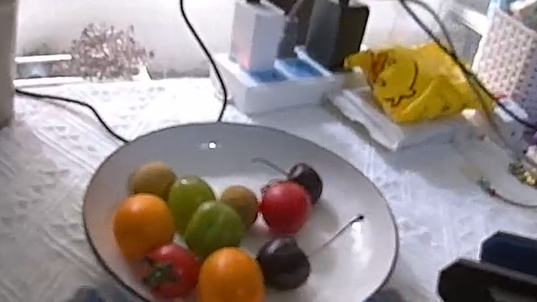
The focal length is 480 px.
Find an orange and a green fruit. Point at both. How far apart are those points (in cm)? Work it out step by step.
Orange: pixel (229, 284), depth ≈ 21.6 cm
Green fruit: pixel (216, 224), depth ≈ 24.4 cm
Gap across the image ≈ 2.6 cm
Depth gap = 24.4 − 21.6 = 2.8 cm
Straight-line distance = √(gap across the image² + depth gap²) = √(2.6² + 2.8²) = 3.8 cm
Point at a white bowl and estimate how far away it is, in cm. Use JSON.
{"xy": [220, 154], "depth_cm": 32.8}
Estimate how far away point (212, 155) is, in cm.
32.7
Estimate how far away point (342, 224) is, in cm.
29.7
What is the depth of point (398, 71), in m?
0.39
